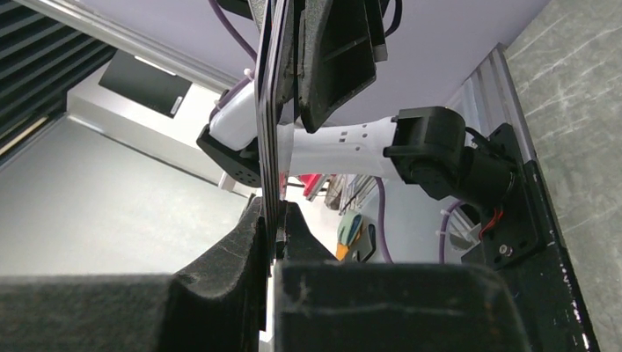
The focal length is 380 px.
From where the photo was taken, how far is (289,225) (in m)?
0.111

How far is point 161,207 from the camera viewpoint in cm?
309.6

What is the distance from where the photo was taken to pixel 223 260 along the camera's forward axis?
0.280 ft

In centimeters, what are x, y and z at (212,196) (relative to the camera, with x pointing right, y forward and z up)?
(-87.0, 333.4, -18.0)

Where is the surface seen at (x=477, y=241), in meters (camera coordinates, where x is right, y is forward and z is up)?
(0.201, 0.475, -0.079)

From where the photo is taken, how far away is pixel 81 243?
2683 millimetres

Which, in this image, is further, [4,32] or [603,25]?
[4,32]

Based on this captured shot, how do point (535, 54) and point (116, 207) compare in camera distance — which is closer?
point (535, 54)

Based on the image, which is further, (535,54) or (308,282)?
(535,54)

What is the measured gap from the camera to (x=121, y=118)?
127.31 inches

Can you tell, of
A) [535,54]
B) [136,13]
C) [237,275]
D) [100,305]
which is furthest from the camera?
[136,13]

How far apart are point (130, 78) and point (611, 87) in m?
0.934

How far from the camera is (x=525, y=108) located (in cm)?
50.3

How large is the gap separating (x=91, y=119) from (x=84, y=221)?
3.328 feet

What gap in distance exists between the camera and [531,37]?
1.827 feet

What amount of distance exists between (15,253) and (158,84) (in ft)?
7.724

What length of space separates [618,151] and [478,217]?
0.547 ft

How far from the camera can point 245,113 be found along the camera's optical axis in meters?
0.453

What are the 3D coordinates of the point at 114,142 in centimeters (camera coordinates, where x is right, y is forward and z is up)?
(-175.7, 331.5, 30.3)

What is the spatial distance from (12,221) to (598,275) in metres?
3.266

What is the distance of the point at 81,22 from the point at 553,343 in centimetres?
88.5

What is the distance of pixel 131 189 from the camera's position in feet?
10.148

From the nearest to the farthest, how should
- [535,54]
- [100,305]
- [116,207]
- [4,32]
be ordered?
[100,305]
[535,54]
[4,32]
[116,207]
